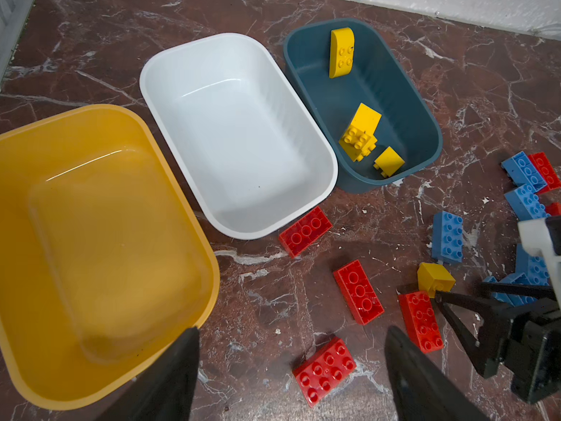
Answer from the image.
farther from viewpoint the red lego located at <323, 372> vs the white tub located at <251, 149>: white tub
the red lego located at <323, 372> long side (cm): 6.3
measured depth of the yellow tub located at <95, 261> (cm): 26.7
